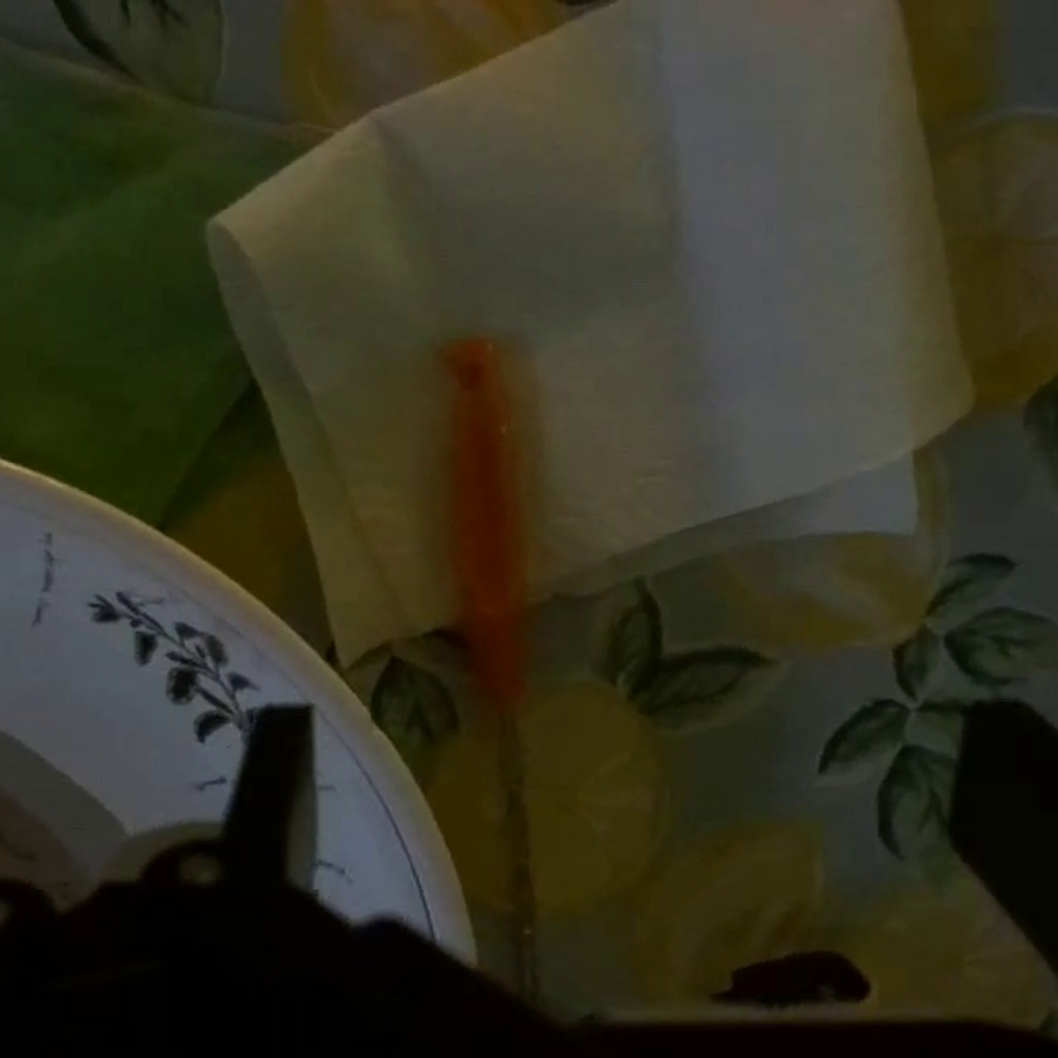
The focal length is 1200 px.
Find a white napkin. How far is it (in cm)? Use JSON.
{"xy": [640, 201], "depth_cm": 30.3}
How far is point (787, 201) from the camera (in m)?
0.303
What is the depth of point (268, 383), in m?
0.305
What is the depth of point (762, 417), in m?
0.312
